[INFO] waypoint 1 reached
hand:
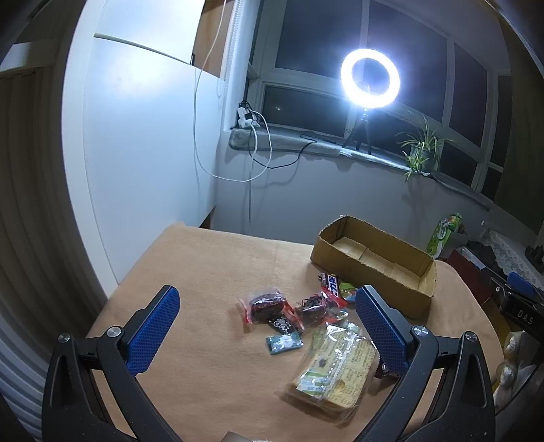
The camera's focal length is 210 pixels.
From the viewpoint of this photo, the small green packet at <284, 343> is 0.244 meters away.
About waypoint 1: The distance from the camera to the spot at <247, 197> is 0.858 meters.
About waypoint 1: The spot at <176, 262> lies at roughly 0.359 meters from the camera.
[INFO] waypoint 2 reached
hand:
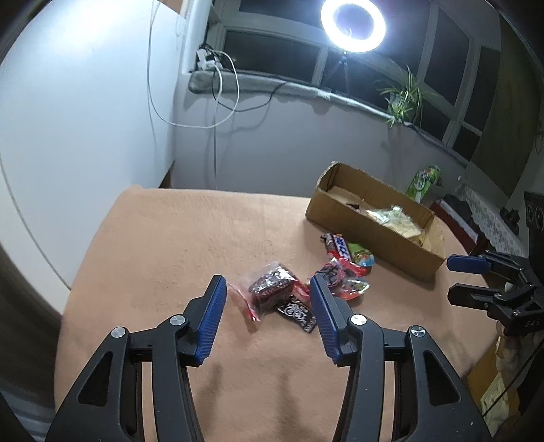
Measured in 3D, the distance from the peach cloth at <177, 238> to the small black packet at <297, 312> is 0.180 meters.
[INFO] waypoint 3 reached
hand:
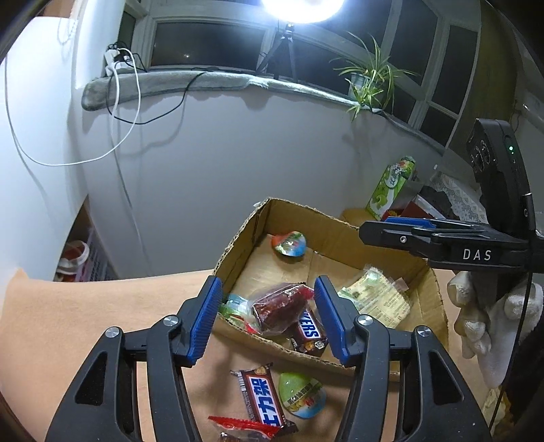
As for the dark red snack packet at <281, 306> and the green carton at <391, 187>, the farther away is the green carton.
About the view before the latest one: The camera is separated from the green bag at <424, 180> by 0.800 meters.
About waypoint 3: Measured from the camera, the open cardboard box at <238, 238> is 0.200 meters away.
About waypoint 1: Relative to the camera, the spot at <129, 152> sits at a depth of 0.274 meters.
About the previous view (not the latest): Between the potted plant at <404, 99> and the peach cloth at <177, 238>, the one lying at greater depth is the potted plant.
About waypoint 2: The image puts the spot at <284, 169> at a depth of 0.781 meters.
